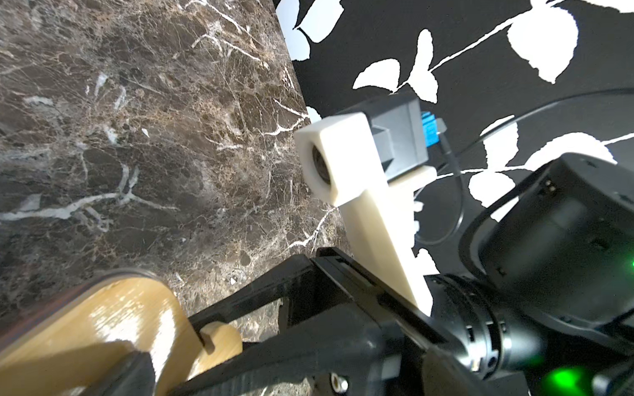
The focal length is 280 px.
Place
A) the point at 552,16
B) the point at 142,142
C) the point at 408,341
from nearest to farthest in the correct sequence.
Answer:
the point at 408,341
the point at 142,142
the point at 552,16

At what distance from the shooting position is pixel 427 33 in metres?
0.533

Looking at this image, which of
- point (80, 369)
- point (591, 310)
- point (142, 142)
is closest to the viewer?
point (80, 369)

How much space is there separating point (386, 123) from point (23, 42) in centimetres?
24.7

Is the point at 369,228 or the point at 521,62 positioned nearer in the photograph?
the point at 369,228

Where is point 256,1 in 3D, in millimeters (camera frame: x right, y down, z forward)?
(-108, -320, 489)

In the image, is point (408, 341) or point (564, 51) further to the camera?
point (564, 51)

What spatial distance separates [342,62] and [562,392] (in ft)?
1.873

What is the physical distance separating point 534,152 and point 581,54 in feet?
0.454

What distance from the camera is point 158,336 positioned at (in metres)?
0.096

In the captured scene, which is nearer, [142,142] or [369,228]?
[369,228]

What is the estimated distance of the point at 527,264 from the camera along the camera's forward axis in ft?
0.465

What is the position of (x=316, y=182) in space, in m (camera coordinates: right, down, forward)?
(-0.001, -0.005, 0.112)

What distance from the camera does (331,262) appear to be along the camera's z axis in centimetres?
15.4

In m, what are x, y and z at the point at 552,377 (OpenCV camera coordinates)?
(0.126, 0.092, 0.167)

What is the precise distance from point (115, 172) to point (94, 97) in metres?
0.058

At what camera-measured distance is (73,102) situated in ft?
0.628

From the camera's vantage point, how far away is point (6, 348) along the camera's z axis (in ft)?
0.206

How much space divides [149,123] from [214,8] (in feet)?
0.733

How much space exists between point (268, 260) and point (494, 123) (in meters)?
0.446

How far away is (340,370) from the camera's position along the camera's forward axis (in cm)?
10.2

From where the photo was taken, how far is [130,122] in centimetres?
22.8

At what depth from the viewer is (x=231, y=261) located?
0.947 feet
